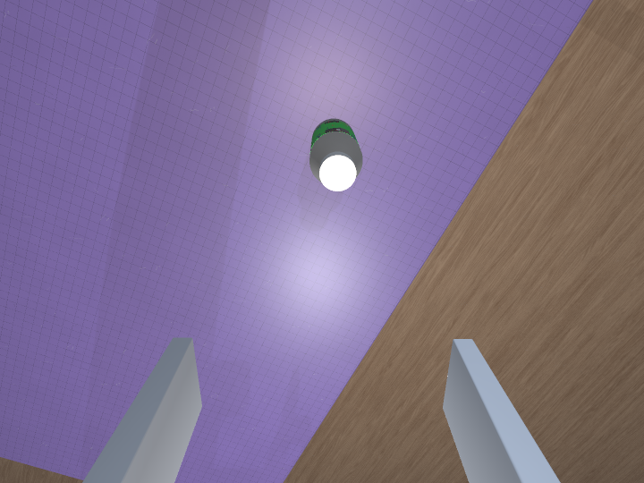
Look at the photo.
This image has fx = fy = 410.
Question: Guess how far point (74, 165) is from the lens.
Answer: 47.1 cm

Question: Tell me the distance from the viewpoint to point (553, 235).
Answer: 134.9 cm

Question: How far does the camera sit from point (340, 82)?
Answer: 43.4 cm

Question: What's nearer the camera in this picture, the bottle located at (335, 155) or point (600, 84)?
Answer: the bottle located at (335, 155)

Question: i need the depth for point (569, 255)
Answer: 137.9 cm

Question: How far does the bottle located at (335, 155) sit from point (610, 215)?
Answer: 134.7 cm

Question: Is point (610, 215) less than 100 cm from the camera?
Answer: no

Question: Give me the depth of point (209, 15).
Answer: 40.8 cm

